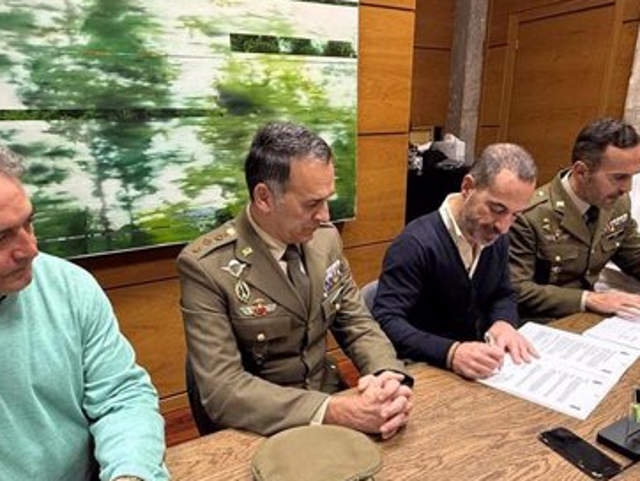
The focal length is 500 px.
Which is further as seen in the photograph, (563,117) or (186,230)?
(563,117)

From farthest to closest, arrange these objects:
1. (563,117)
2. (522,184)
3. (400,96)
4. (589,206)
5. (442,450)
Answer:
(563,117)
(400,96)
(589,206)
(522,184)
(442,450)

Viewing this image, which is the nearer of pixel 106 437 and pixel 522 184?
pixel 106 437

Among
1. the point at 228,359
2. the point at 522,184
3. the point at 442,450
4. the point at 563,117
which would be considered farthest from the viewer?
the point at 563,117

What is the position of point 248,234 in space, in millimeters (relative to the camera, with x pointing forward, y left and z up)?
(1424, 203, 10)

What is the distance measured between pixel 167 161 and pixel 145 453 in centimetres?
158

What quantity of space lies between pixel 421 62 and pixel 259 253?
3.70 meters

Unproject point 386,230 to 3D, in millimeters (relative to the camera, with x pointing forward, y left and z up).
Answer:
(3085, -399, 42)

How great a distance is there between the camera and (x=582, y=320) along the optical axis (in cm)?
162

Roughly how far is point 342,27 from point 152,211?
1.30 metres

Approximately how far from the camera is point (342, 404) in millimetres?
1066

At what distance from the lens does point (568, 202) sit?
2.10m

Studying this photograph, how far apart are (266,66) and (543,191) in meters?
1.37

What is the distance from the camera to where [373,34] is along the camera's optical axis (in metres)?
2.80

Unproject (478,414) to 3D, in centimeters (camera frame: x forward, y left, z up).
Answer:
(108, -35, -39)

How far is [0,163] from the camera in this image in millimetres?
945

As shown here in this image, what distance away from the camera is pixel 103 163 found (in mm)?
2132

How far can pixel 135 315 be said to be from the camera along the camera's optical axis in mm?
2363

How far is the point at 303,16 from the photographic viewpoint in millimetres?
2506

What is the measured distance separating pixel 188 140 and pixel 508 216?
1.42 metres

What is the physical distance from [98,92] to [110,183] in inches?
14.0

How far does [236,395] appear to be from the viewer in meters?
1.13

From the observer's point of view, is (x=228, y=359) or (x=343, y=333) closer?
(x=228, y=359)
